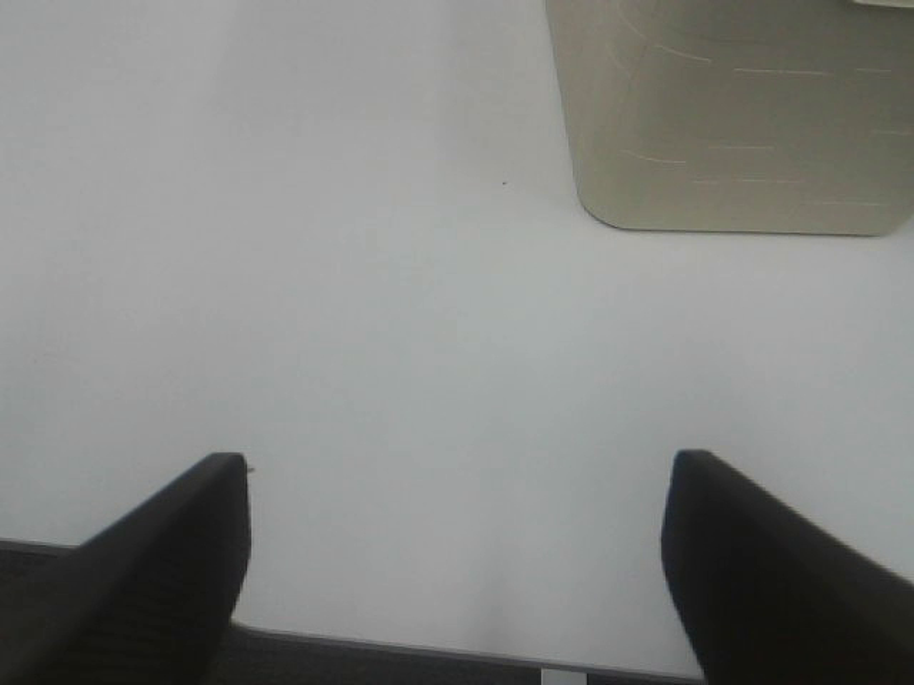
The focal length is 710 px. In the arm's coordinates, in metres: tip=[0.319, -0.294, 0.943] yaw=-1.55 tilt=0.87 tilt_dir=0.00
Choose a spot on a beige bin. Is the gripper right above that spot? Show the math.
Beige bin: pixel (729, 114)
Going straight down, the gripper lands at: (430, 630)
Gap right in the picture ≈ 0.145 m
Gap up in the picture ≈ 0.229 m
Picture right, in the arm's axes = (cos(yaw), sin(yaw)) = (cos(-1.55), sin(-1.55)) = (0.021, -1.000)
Picture up, in the arm's axes = (-sin(yaw), cos(yaw)) = (1.000, 0.021)
Move = gap right × picture right + gap up × picture up = 0.145 × (0.021, -1.000) + 0.229 × (1.000, 0.021) = (0.232, -0.140) m
New position = tip + move = (0.319, -0.294) + (0.232, -0.140) = (0.551, -0.434) m
Distance to move = √(0.232² + (-0.140)²) = 0.271 m
Lined up (within 0.02 m)? 0.271 ≥ 0.02, so no
